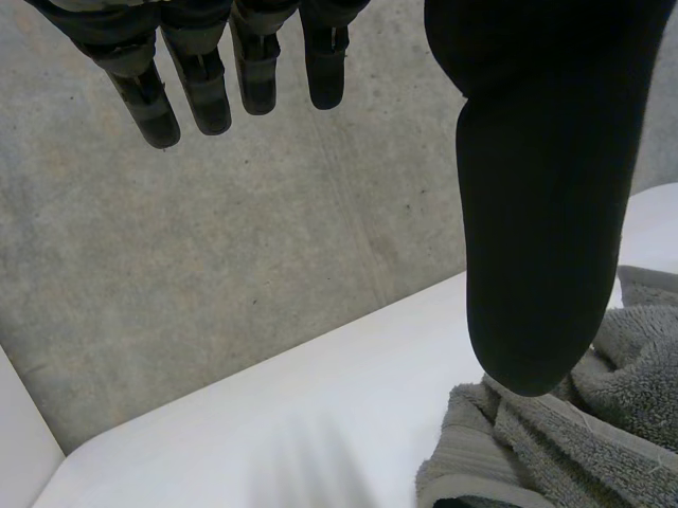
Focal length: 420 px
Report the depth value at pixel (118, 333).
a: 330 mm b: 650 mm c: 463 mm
b
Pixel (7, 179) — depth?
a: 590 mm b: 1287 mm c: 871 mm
a
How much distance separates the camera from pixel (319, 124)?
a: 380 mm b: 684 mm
b
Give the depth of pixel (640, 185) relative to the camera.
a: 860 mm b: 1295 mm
a
